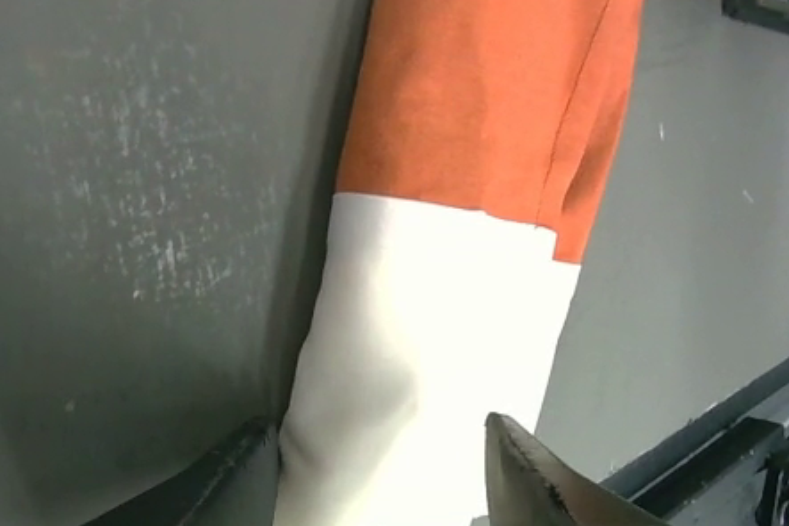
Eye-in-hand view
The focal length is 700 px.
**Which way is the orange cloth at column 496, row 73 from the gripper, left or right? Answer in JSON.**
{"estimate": "right"}

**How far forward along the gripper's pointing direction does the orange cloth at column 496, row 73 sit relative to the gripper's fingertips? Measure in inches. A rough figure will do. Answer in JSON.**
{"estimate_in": 2}

